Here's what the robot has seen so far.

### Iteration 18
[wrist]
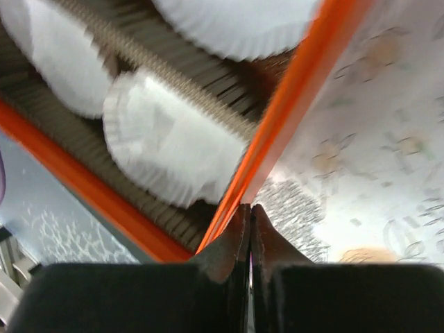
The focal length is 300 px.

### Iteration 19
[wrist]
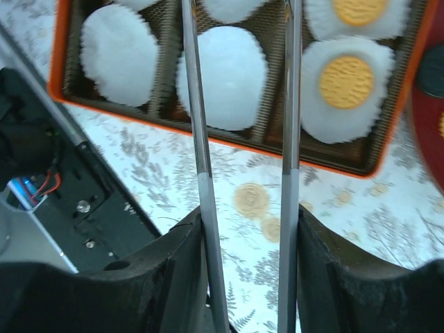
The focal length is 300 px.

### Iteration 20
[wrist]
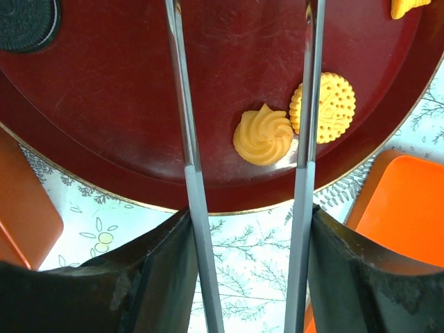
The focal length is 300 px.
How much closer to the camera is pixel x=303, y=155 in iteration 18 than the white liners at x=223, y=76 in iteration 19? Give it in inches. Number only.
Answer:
5.8
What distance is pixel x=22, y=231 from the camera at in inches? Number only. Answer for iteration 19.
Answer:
16.8
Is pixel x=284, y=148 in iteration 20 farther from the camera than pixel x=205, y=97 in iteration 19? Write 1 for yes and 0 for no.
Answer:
0
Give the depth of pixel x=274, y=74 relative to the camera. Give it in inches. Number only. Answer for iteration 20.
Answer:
7.8
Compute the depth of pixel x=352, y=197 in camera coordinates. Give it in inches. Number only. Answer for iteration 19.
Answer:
11.6
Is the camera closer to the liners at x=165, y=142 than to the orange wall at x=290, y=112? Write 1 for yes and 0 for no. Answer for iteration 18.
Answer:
0
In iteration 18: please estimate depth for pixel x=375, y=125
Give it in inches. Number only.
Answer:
5.1
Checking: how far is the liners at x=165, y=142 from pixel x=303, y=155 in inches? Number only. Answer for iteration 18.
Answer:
3.3
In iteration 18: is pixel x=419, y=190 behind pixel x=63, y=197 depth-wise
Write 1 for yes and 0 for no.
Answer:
0
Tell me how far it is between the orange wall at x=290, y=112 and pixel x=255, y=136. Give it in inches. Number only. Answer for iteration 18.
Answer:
0.7
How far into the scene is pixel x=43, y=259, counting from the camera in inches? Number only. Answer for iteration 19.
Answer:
16.6
